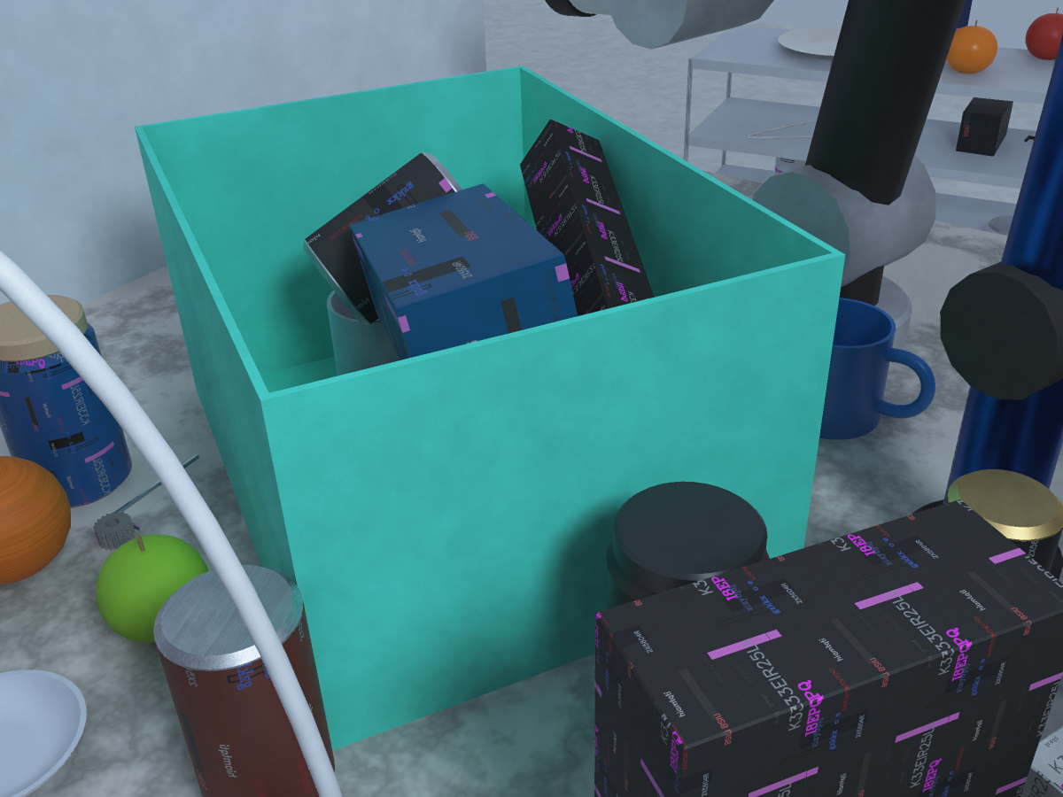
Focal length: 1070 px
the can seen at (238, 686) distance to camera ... 0.463m
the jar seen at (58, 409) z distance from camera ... 0.699m
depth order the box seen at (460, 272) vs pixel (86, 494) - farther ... pixel (86, 494)
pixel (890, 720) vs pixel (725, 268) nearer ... pixel (890, 720)
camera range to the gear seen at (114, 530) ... 0.701m
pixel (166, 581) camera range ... 0.604m
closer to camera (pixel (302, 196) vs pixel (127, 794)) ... pixel (127, 794)
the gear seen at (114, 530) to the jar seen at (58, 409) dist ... 0.088m
